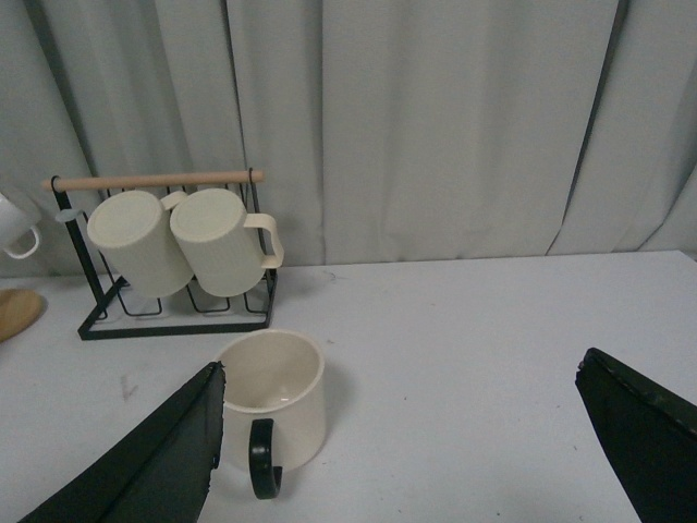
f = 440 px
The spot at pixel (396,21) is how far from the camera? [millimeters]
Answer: Maybe 451 mm.
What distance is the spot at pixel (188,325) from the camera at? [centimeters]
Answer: The depth is 51.6 cm.
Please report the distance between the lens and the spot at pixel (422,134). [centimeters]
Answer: The spot at pixel (422,134) sits about 52.0 cm away.
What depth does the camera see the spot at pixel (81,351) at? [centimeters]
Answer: Roughly 49.0 cm from the viewpoint.
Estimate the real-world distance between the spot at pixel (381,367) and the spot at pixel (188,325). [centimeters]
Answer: Approximately 23.5 cm.
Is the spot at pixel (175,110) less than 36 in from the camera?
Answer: yes
